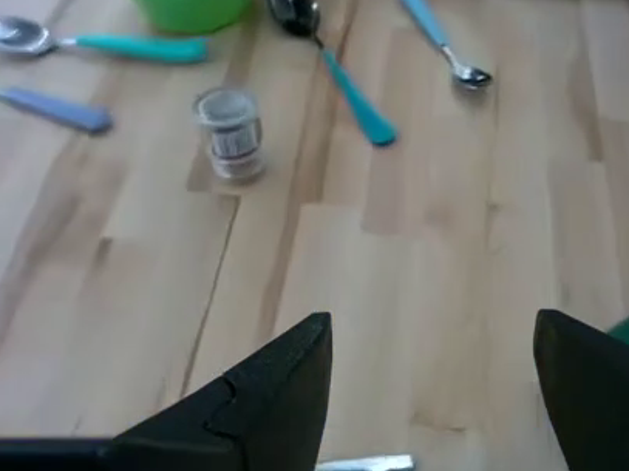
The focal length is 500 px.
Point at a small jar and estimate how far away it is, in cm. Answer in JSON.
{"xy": [224, 107], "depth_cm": 32.3}
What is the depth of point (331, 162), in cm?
37.3
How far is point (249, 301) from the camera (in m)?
0.319
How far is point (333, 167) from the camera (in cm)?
37.1
